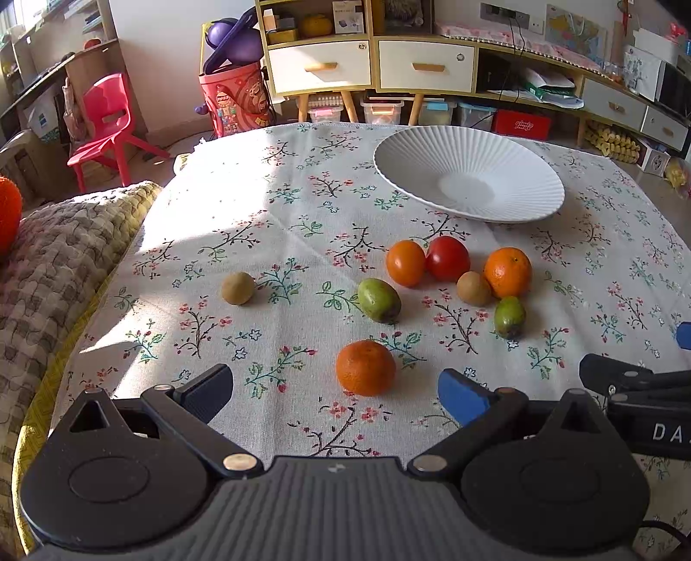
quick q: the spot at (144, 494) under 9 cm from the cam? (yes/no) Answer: Yes
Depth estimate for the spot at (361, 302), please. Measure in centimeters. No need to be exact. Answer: Approx. 23 cm
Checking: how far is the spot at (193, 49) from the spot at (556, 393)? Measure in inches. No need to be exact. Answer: Approx. 67 in
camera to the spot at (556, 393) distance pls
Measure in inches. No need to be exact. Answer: Approx. 7 in
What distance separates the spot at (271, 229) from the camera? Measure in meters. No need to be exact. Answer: Approx. 0.31 m
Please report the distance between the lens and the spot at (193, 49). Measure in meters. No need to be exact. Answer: Approx. 1.05 m
